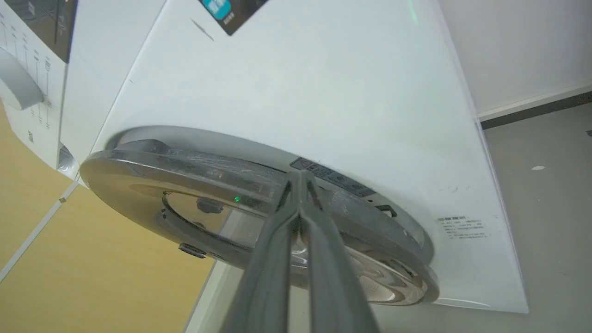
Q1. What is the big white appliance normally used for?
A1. It is normally used for washing clothes.

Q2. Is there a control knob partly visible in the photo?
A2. Yes, at the upper left.

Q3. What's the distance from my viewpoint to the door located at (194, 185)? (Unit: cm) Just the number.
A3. 14.0

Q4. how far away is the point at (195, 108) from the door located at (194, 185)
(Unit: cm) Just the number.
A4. 5.5

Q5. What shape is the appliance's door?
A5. Round, like a ring.

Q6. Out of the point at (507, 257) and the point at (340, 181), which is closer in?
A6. point at (340, 181)

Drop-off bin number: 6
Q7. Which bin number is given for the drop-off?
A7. The drop-off is bin number 6.

